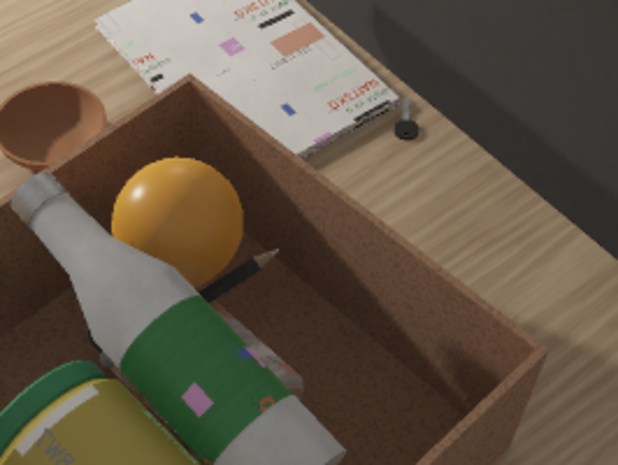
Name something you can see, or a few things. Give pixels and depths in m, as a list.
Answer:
- book (249, 54): 0.902 m

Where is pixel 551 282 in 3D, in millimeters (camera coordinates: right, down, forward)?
(173, 36, 782)

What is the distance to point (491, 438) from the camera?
2.097ft

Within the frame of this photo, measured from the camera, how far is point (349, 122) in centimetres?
85.9

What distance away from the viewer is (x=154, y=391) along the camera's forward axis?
0.56 m

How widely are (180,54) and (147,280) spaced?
36.8 centimetres

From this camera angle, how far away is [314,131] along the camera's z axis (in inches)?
33.55

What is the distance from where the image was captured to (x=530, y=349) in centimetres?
61.0

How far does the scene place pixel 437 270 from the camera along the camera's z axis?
0.64 m

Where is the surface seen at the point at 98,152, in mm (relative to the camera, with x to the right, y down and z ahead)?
(-135, -51, 698)

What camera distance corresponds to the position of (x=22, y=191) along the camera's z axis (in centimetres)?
60.9

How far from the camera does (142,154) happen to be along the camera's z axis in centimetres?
73.6
